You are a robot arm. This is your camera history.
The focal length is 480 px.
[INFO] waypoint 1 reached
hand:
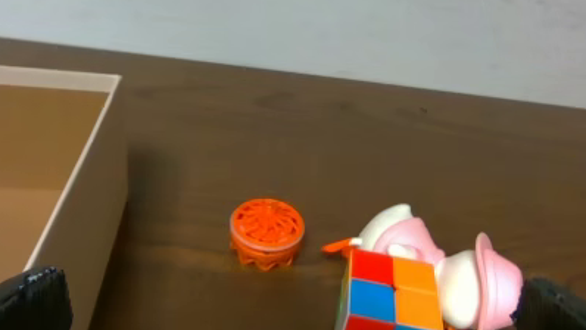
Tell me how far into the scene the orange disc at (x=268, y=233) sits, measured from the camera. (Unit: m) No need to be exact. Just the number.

0.33

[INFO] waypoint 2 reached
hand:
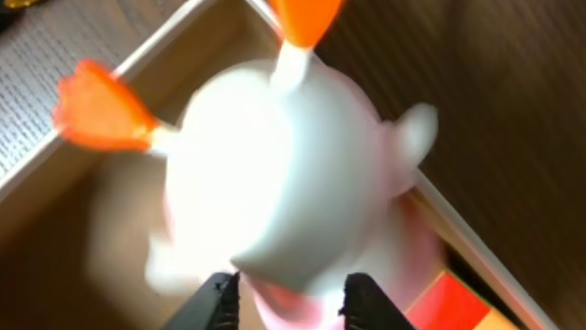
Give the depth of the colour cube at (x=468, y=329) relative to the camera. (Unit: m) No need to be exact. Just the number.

0.19

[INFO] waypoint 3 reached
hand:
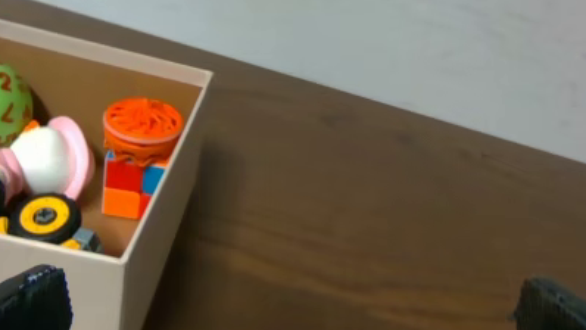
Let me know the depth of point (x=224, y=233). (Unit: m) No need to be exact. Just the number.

0.36

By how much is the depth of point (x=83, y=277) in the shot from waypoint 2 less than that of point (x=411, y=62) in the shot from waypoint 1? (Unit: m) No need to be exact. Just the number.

0.37

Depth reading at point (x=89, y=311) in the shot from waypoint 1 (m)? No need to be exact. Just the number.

0.26

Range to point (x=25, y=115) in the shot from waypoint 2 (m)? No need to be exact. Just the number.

0.22

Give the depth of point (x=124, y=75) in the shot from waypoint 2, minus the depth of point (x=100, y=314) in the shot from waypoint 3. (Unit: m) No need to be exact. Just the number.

-0.07

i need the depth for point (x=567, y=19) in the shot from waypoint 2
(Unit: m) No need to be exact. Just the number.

0.22

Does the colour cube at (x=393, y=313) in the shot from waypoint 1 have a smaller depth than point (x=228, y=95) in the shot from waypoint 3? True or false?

true

